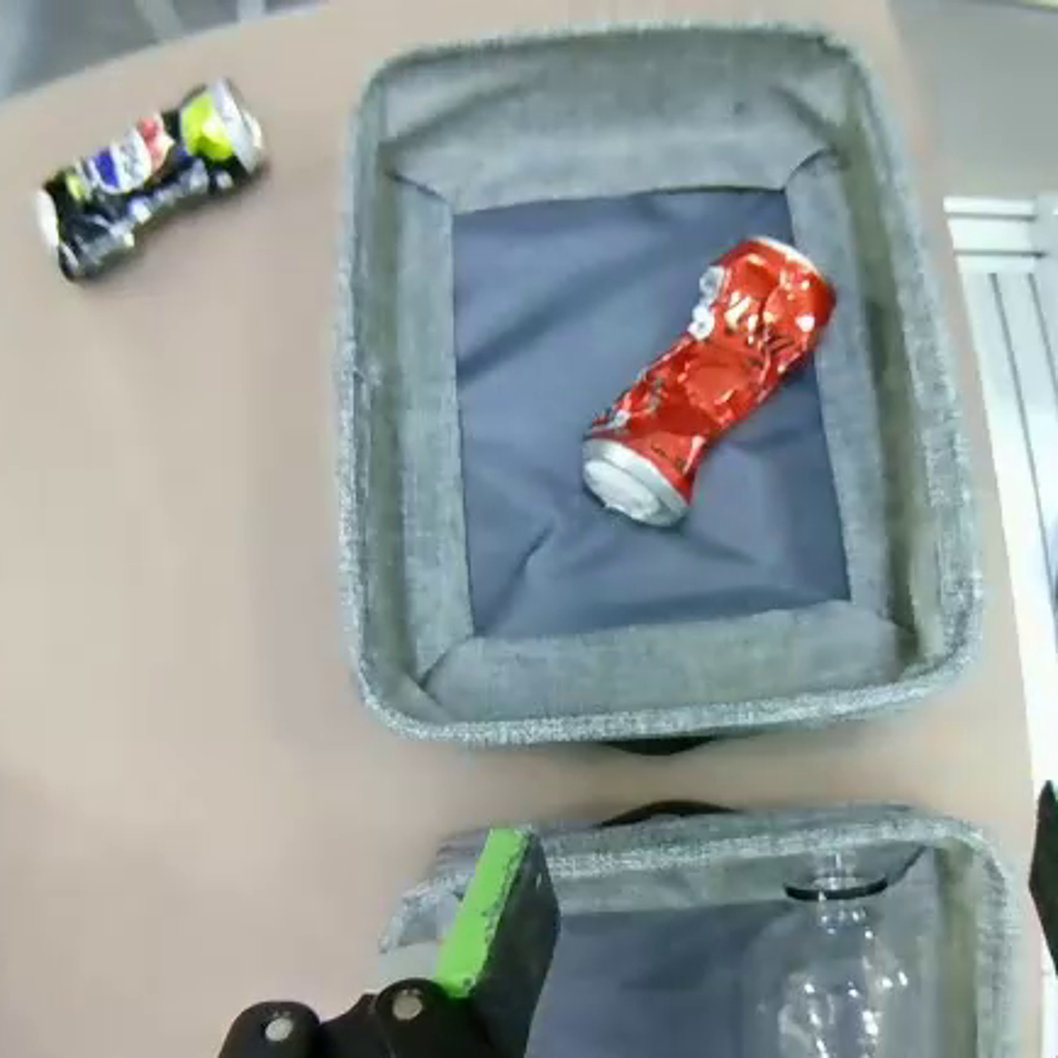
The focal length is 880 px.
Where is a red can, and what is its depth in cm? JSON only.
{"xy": [705, 379], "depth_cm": 34.6}
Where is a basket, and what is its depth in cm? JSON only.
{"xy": [401, 437], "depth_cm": 36.9}
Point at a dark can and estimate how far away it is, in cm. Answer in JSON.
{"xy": [152, 174], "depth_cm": 36.0}
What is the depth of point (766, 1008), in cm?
34.3
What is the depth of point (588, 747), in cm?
37.4
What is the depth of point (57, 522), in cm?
37.8
